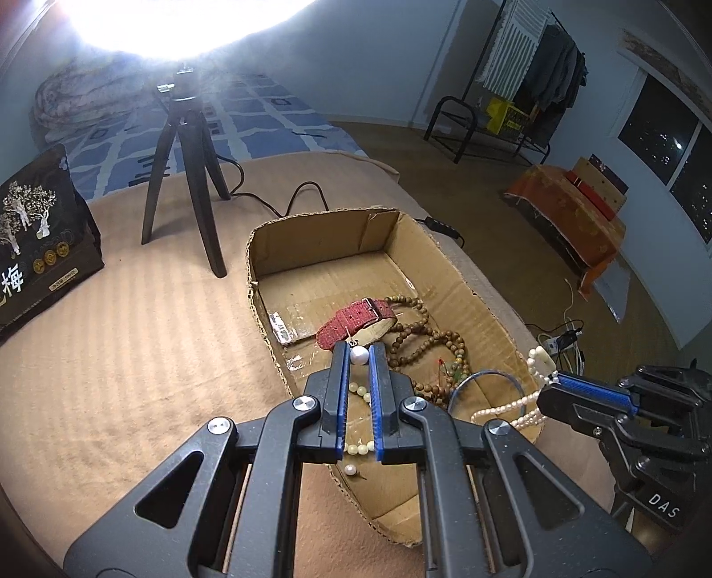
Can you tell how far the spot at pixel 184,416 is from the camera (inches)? 6.4
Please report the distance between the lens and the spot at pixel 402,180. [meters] 1.203
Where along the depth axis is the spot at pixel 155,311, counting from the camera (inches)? 8.2
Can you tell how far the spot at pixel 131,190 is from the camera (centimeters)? 29.4
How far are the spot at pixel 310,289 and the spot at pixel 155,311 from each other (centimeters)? 15.8
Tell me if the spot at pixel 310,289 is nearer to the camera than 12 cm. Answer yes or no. no
